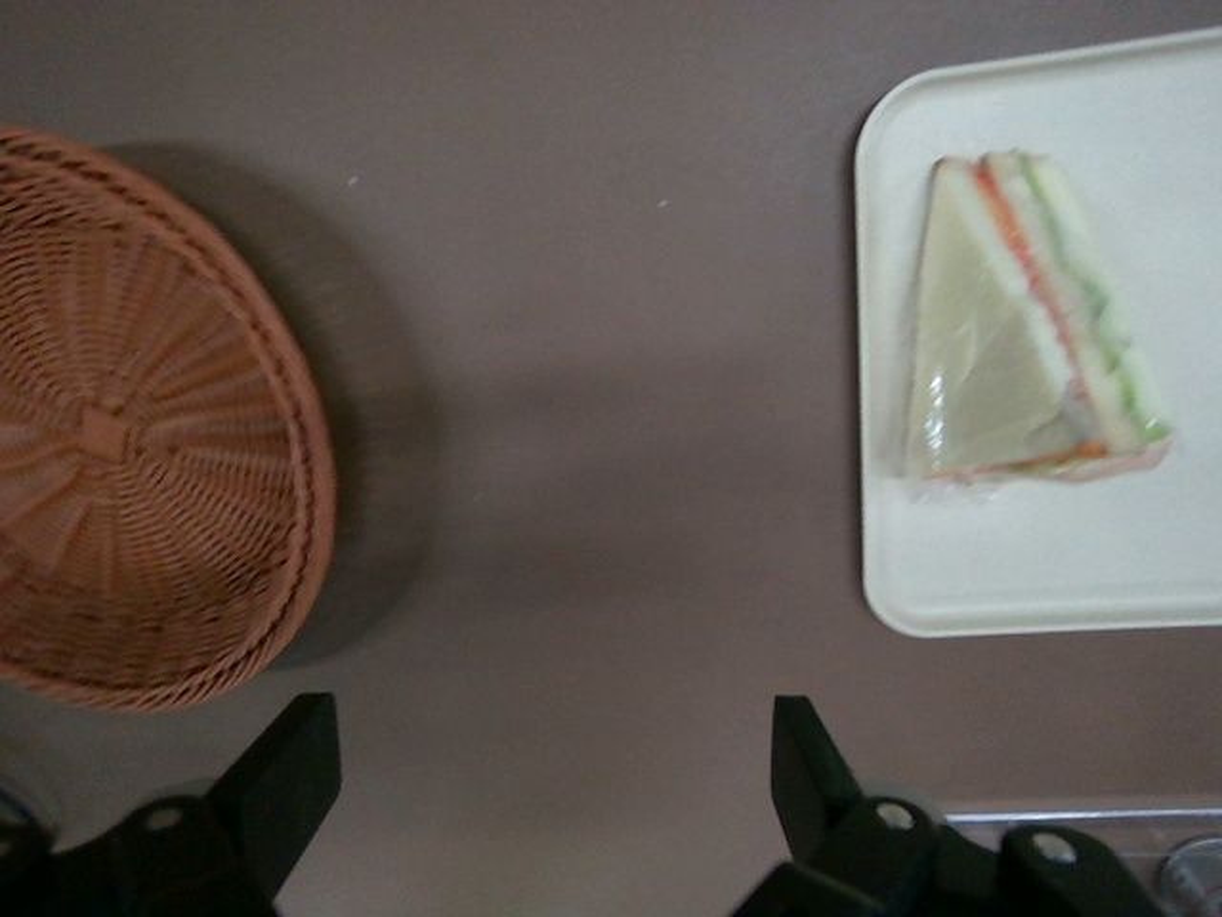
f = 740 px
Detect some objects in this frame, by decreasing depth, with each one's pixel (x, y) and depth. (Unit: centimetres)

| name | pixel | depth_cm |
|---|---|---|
| brown wicker basket | [167, 467] | 40.1 |
| wrapped sandwich | [1028, 363] | 32.2 |
| white rectangular tray | [1137, 127] | 31.3 |

